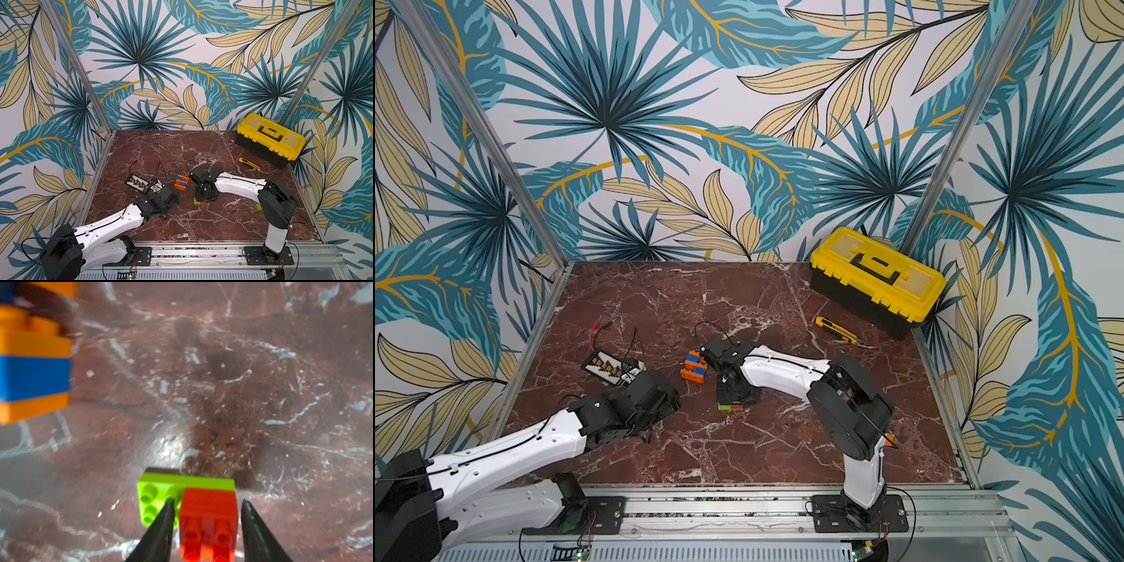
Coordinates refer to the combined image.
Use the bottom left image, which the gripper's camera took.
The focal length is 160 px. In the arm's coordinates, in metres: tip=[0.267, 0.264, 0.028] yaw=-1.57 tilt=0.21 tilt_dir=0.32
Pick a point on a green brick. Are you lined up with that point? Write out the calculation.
Green brick: pixel (153, 495)
Going straight down, the gripper lands at: (207, 509)
Offset right in the picture ≈ -0.035 m
Offset up in the picture ≈ 0.004 m
Picture right, in the arm's axes = (cos(yaw), sin(yaw)) = (cos(-1.57), sin(-1.57)) = (0.001, -1.000)
Picture up, in the arm's axes = (-sin(yaw), cos(yaw)) = (1.000, 0.001)
Move = offset right * picture right + offset up * picture up = -0.035 * (0.001, -1.000) + 0.004 * (1.000, 0.001) = (0.004, 0.035) m
Goal = tip + move = (0.267, 0.264) + (0.004, 0.035) = (0.271, 0.299) m
Length of the move = sqrt(0.004^2 + 0.035^2) = 0.035 m
Lined up (within 0.02 m)? 0.035 >= 0.02, so no
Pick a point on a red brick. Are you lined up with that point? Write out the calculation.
Red brick: pixel (208, 514)
Going straight down, the gripper lands at: (207, 509)
Offset right in the picture ≈ 0.002 m
Offset up in the picture ≈ 0.008 m (measured in the arm's xy plane; from this camera angle, the point appears below the landing spot)
Picture right, in the arm's axes = (cos(yaw), sin(yaw)) = (cos(-1.57), sin(-1.57)) = (0.001, -1.000)
Picture up, in the arm's axes = (-sin(yaw), cos(yaw)) = (1.000, 0.001)
Move = offset right * picture right + offset up * picture up = 0.002 * (0.001, -1.000) + 0.008 * (1.000, 0.001) = (0.008, -0.002) m
Goal = tip + move = (0.267, 0.264) + (0.008, -0.002) = (0.275, 0.262) m
Length of the move = sqrt(0.008^2 + (-0.002)^2) = 0.008 m
Lined up (within 0.02 m)? 0.008 < 0.02, so yes
